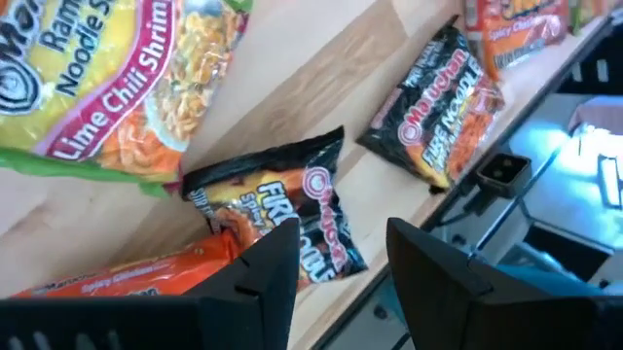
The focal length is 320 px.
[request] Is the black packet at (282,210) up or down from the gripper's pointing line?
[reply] down
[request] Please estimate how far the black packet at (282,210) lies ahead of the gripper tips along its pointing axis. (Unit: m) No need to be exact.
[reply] 0.11 m
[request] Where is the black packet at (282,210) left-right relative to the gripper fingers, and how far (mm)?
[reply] 33 mm to the left
